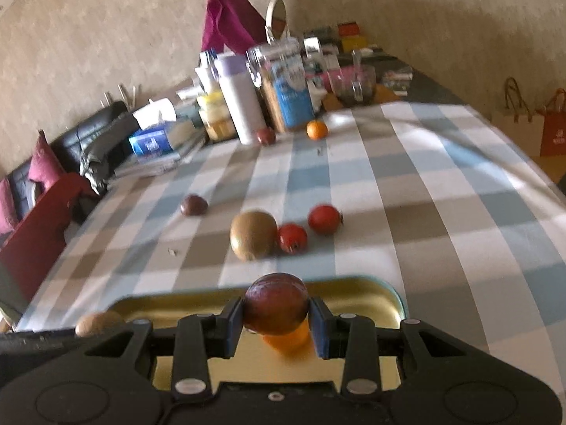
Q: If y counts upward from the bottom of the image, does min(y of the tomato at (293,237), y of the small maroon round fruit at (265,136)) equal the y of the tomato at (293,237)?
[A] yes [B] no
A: A
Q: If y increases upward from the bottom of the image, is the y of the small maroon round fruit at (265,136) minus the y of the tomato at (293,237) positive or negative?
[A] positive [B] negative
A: A
